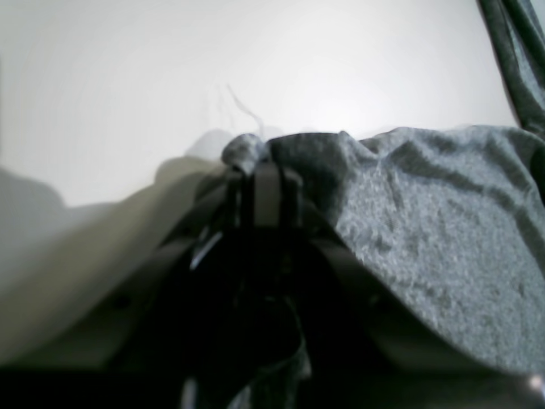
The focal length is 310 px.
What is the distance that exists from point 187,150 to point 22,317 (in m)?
0.080

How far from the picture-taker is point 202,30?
0.132 metres

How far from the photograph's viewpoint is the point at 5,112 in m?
0.094

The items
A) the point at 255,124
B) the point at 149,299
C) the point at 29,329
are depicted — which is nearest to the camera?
the point at 149,299

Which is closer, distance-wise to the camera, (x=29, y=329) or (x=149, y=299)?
(x=149, y=299)

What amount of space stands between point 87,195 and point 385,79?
17.8 cm

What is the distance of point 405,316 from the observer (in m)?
0.062

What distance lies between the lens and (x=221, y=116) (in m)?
0.134

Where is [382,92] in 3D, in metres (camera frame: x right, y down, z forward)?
(0.067, -0.068, 0.193)

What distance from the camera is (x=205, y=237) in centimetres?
8.5

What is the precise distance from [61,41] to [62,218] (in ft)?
0.201

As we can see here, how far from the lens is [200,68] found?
5.13 inches

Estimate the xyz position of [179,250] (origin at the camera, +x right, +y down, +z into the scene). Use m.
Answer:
(-0.024, 0.012, 0.077)

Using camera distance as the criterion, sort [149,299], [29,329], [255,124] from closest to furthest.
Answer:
1. [149,299]
2. [29,329]
3. [255,124]

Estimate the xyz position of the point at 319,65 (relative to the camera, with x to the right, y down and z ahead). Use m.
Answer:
(0.025, -0.074, 0.166)

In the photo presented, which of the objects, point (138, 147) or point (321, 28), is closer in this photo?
point (138, 147)

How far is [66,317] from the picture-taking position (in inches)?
3.93

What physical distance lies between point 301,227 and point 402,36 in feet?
0.610

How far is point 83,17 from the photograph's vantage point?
10.7cm

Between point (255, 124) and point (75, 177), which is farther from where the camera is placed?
point (255, 124)

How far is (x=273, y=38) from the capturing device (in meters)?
0.152

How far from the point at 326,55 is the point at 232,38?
0.056 m

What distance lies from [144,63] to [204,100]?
0.026 m
